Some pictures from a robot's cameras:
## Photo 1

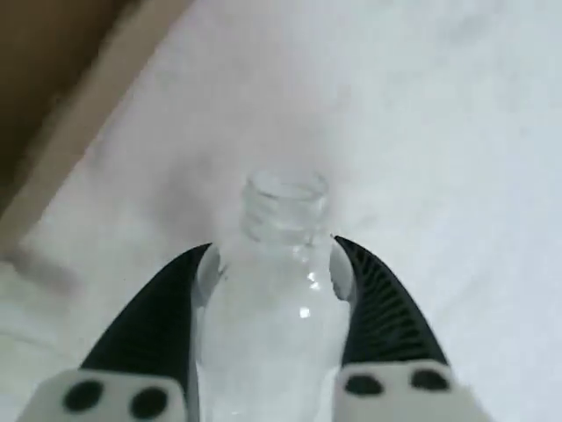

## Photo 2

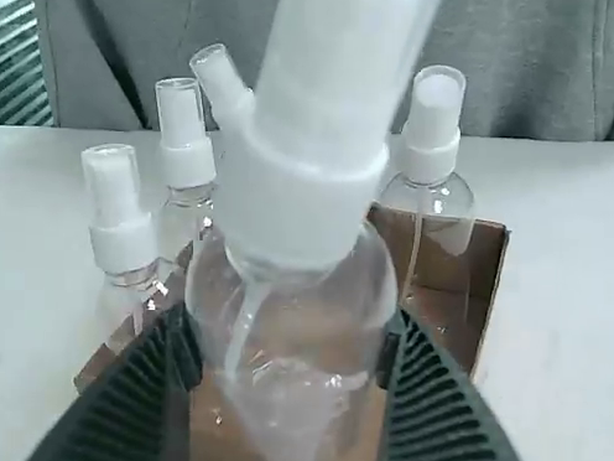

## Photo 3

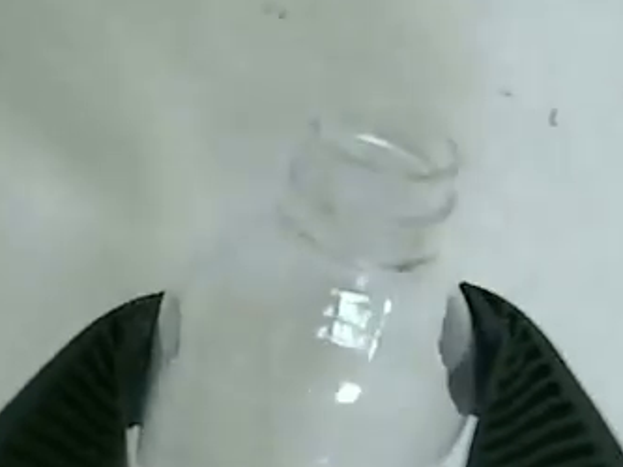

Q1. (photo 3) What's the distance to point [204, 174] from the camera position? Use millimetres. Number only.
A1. 141

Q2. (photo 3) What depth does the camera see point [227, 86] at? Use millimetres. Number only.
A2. 133

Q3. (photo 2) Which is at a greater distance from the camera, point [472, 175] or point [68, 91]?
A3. point [68, 91]

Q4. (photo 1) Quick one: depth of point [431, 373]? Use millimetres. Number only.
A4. 80

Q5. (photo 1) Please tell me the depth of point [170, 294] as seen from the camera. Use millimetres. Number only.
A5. 107

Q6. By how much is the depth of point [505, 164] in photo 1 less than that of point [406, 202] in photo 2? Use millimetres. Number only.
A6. 98

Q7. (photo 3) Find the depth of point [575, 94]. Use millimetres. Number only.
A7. 127

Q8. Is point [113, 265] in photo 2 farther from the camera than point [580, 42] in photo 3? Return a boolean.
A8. true

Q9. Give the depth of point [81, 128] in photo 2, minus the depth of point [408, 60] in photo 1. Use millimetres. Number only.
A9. 425

